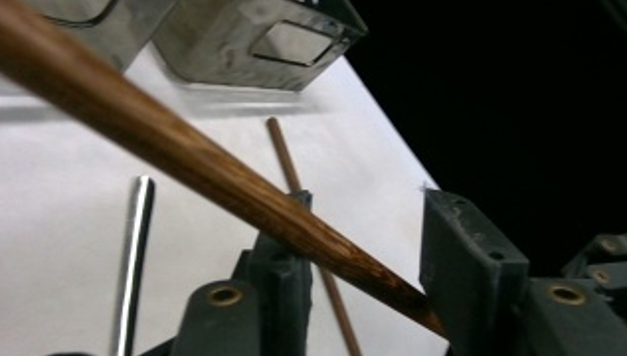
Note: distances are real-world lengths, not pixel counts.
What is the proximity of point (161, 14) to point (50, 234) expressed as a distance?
0.106m

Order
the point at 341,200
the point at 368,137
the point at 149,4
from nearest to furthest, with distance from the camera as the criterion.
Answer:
the point at 149,4 → the point at 341,200 → the point at 368,137

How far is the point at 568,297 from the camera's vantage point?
69mm

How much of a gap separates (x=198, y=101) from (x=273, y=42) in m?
0.061

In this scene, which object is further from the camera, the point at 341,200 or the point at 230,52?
the point at 341,200

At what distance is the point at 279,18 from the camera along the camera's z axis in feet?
0.835

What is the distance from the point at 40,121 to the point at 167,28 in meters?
0.099

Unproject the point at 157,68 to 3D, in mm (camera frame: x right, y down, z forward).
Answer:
(-90, -63, 254)

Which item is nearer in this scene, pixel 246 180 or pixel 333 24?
pixel 246 180

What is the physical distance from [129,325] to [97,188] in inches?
2.32

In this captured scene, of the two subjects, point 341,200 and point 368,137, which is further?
point 368,137

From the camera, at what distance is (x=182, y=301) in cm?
17.7

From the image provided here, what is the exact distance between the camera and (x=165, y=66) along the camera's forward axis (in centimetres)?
25.9

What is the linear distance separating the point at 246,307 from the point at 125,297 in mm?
114

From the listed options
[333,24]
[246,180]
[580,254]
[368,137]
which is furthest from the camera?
[368,137]

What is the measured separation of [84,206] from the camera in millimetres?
171

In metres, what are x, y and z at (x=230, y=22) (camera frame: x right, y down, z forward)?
(-0.044, -0.083, 0.235)

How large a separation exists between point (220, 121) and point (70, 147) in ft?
0.327

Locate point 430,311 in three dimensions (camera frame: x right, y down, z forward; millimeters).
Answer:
(28, 32, 100)

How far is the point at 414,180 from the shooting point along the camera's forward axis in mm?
459

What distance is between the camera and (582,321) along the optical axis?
2.40 inches

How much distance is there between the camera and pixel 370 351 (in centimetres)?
24.5

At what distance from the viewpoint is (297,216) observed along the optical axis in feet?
0.248
